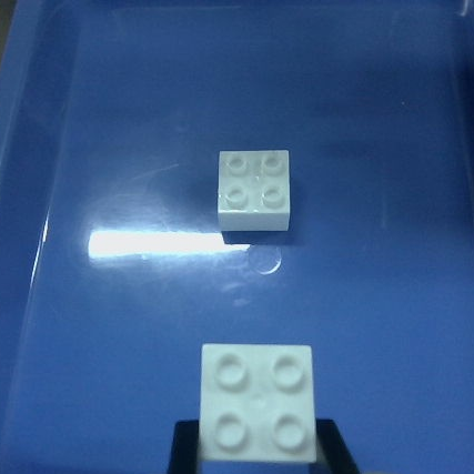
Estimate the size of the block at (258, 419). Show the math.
Physical size: about 3.1 cm
Endpoints: (258, 344), (258, 461)
Size in the image = 461 - 344 = 117 px
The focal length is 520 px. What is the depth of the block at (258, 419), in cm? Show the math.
Distance from the camera = focal length * physical size / size in the image = 520 * 3.1 / 117 = 13.8 cm
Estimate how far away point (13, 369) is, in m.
0.229
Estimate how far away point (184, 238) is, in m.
0.245
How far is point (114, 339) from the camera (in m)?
0.231
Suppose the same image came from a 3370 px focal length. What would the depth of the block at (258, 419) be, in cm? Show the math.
Distance from the camera = focal length * physical size / size in the image = 3370 * 3.1 / 117 = 89.3 cm
